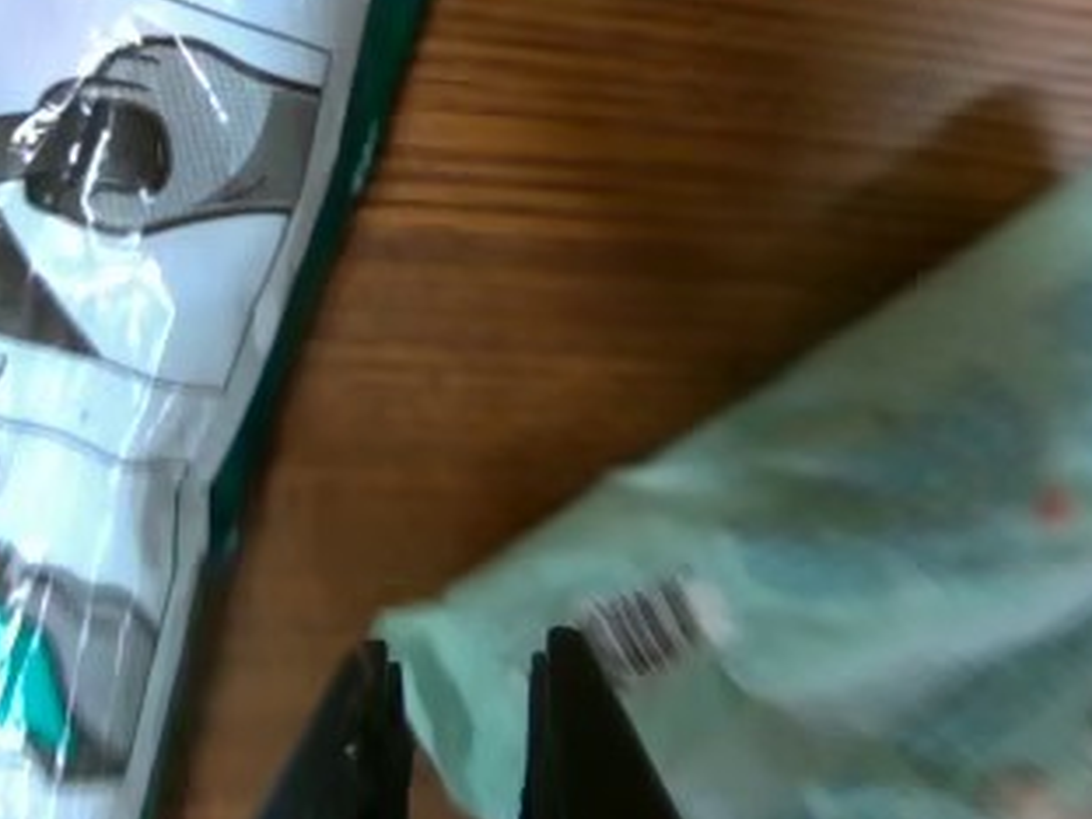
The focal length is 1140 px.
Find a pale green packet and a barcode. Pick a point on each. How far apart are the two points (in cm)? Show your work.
Pale green packet: pixel (925, 582), depth ≈ 13.9 cm
Barcode: pixel (645, 624), depth ≈ 13.7 cm
Difference across the image ≈ 3.5 cm
Depth difference = 13.9 − 13.7 = 0.2 cm
Total distance = √(difference across the image² + depth difference²) = √(3.5² + 0.2²) = 3.5 cm
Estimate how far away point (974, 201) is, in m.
0.16
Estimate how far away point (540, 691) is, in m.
0.08
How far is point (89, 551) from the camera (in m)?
0.12
